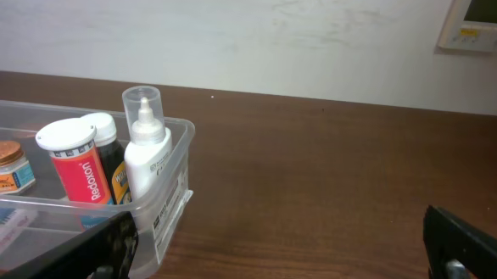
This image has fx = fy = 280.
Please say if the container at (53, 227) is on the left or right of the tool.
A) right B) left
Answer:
B) left
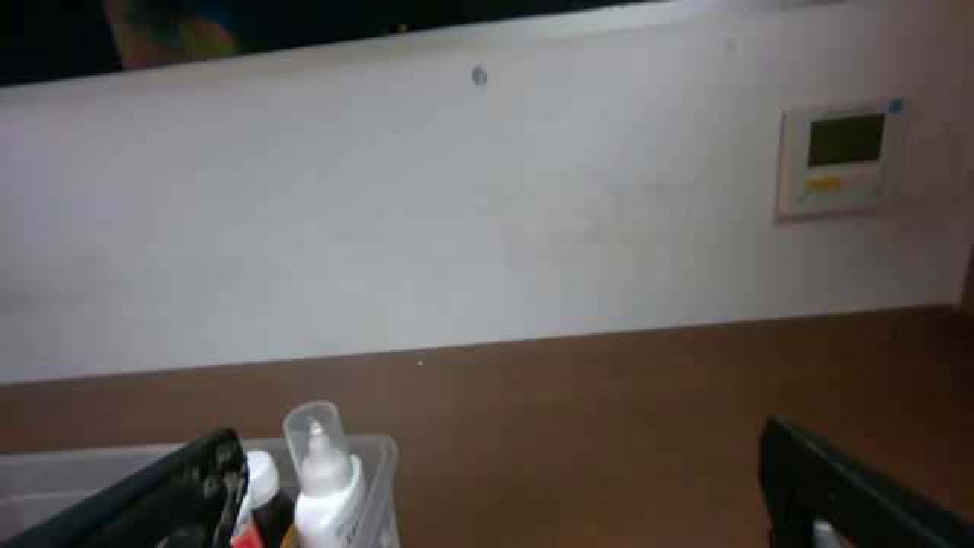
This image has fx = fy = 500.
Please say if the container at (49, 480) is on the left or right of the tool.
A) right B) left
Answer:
B) left
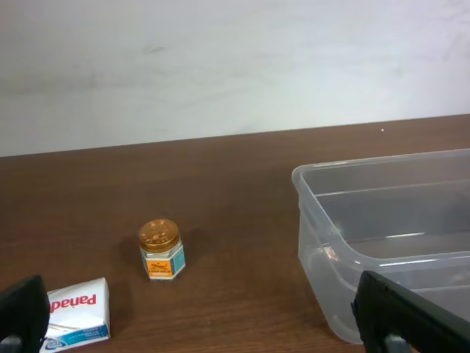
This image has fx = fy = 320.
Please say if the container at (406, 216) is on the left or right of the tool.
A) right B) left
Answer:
A) right
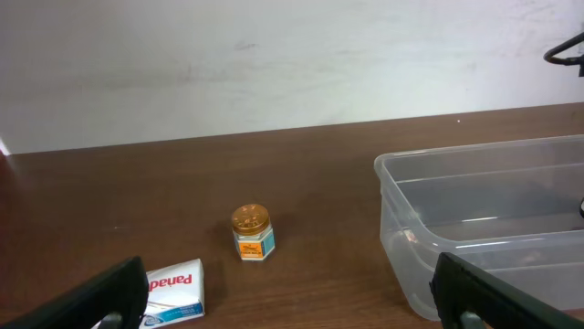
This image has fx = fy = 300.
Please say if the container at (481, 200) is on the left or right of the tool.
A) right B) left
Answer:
A) right
